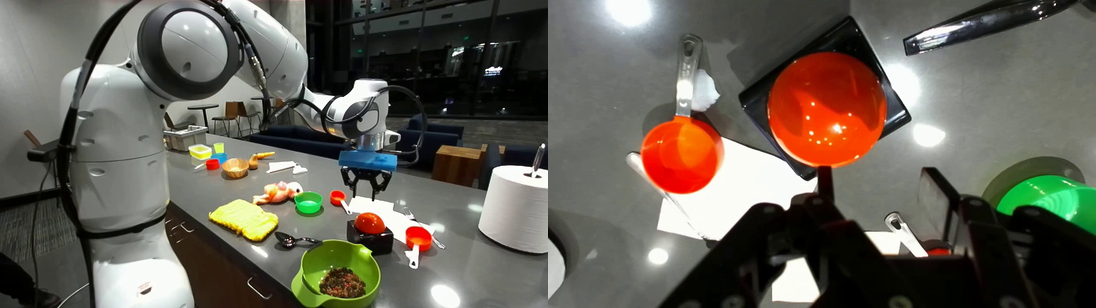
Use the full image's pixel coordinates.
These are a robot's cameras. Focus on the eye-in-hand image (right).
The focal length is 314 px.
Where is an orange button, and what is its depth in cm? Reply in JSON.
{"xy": [827, 109], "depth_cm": 21.0}
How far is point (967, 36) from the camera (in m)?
0.29
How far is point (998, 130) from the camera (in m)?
0.34
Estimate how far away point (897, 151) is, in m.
0.35
